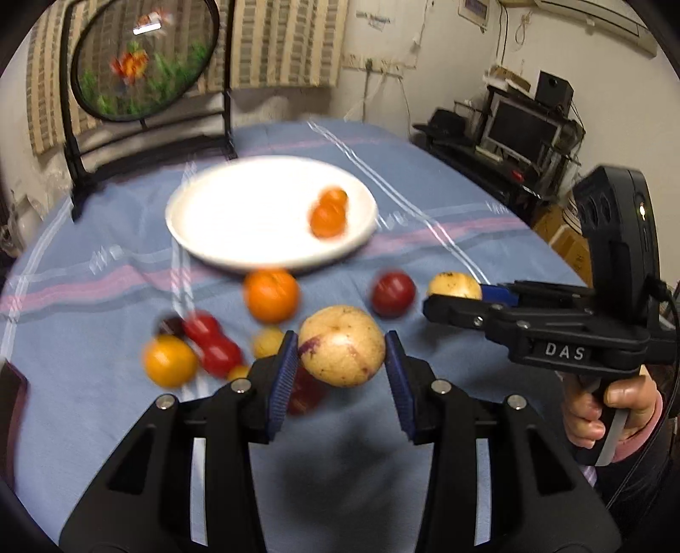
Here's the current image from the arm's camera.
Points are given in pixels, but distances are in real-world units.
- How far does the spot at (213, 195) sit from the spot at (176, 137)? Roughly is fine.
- 86cm.
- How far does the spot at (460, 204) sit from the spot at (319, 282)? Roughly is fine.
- 28cm.
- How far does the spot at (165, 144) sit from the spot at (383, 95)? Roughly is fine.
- 110cm.
